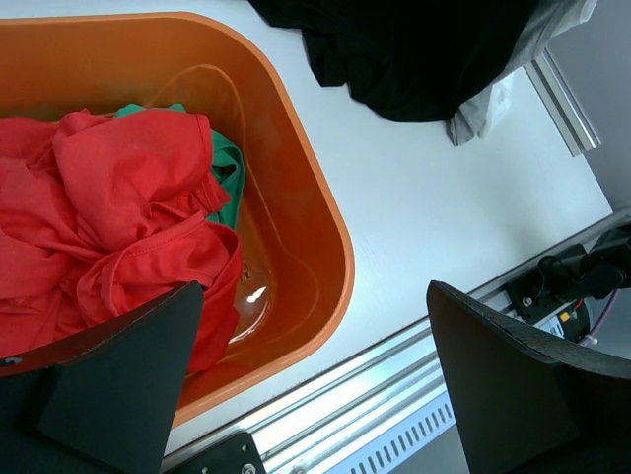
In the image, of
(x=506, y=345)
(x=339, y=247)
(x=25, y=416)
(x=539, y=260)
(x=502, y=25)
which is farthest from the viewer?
(x=539, y=260)

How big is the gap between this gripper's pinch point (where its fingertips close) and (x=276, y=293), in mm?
272

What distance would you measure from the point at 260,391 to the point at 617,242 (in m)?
0.478

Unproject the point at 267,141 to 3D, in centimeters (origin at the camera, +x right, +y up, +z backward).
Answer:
(-4.4, 9.0, -34.3)

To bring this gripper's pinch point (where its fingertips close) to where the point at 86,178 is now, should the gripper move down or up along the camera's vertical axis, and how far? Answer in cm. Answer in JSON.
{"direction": "up", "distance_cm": 5.7}

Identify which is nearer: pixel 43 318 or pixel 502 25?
pixel 43 318

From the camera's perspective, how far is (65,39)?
0.266 m

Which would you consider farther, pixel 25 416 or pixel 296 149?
pixel 296 149

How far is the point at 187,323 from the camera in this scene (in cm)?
13.3

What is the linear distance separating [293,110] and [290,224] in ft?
0.330

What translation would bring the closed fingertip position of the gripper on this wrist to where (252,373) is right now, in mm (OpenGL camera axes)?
(-40, -67, -100)

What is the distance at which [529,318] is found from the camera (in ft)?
1.855

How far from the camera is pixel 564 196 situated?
2.260ft

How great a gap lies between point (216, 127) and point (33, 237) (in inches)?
8.21

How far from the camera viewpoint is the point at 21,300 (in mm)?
241

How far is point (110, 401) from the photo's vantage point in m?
0.085

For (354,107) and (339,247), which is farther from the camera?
(354,107)

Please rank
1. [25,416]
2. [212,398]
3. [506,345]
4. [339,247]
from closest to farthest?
[25,416] → [506,345] → [212,398] → [339,247]

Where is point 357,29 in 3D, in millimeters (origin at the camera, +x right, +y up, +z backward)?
(58, 315, -566)

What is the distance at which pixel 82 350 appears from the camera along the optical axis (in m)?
0.082

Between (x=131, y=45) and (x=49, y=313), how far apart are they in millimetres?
205

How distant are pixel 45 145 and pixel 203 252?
0.137 metres

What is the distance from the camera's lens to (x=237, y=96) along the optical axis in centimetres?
34.9

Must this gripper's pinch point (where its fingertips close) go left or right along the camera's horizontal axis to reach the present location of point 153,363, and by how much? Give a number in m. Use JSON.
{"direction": "left", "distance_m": 0.044}

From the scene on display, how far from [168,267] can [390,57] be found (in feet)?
1.575

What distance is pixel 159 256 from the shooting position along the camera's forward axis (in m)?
0.264

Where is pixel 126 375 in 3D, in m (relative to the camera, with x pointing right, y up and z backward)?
(-0.046, -0.032, -0.092)
